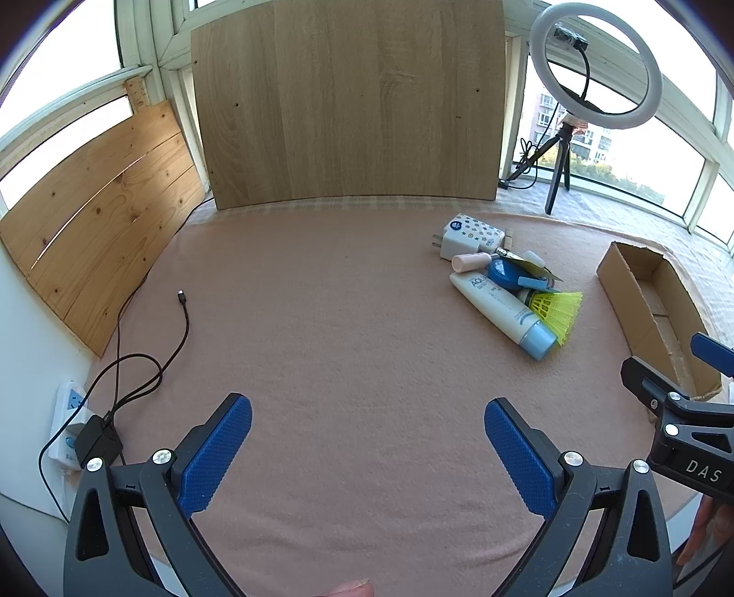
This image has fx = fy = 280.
Query: How far from the camera would you say pixel (263,142) is?
Result: 411mm
Query: Pixel (485,452) is how far from the camera?
Result: 213mm
Query: is the camera less than 500mm away from pixel (425,384)
Answer yes or no.
Result: Yes
Query: Pixel (242,152) is how far from the camera?
Result: 422mm
Query: At what distance from the camera does pixel (280,211) appear?
Result: 466mm
